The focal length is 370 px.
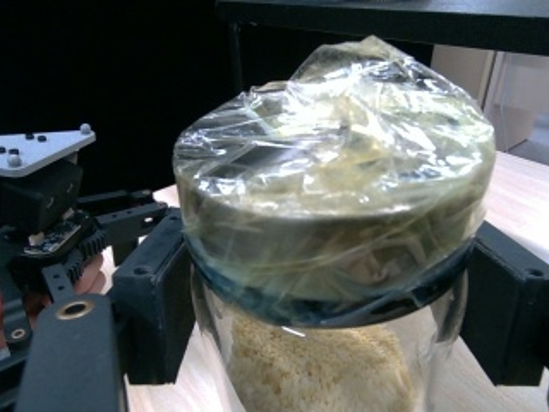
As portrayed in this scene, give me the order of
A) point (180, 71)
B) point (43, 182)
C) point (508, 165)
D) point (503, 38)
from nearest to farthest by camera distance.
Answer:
point (503, 38)
point (43, 182)
point (508, 165)
point (180, 71)

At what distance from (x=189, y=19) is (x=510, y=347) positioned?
118.2 cm

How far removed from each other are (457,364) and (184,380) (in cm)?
19.3

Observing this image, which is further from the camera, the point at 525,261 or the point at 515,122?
the point at 515,122

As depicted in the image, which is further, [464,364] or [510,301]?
[464,364]

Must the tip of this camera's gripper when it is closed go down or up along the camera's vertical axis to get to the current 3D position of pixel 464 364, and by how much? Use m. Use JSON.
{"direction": "down", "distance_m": 0.105}

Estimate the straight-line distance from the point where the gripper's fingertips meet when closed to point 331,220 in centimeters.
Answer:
6.5

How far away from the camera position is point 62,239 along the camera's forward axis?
0.722 ft

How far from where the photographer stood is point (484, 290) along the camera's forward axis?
0.076m

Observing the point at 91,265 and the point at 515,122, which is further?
the point at 515,122

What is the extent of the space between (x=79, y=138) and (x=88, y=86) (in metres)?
0.942

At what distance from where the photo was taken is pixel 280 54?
3.363ft

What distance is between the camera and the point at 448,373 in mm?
253

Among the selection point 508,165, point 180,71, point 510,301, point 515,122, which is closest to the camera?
point 510,301

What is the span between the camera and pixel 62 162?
216 millimetres

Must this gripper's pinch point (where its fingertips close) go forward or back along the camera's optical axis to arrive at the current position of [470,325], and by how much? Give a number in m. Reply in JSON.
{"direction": "back", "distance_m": 0.031}

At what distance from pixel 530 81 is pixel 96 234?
5.743 ft

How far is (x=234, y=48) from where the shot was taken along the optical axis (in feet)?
1.160

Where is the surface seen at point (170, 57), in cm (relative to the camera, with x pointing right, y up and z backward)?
(-30.2, 43.4, -109.6)

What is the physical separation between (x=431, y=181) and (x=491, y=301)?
1.52 inches

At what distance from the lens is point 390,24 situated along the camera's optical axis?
214 millimetres

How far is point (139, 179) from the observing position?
4.002ft

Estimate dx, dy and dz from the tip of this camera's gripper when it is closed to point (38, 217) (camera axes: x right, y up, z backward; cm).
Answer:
(-13.8, 0.1, -9.0)

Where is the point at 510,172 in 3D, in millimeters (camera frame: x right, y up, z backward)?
(312, 44, -481)

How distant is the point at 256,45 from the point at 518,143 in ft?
5.574

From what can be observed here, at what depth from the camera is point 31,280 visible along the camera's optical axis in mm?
211

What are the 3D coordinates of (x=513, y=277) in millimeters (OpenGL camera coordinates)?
(44, -13, -67)
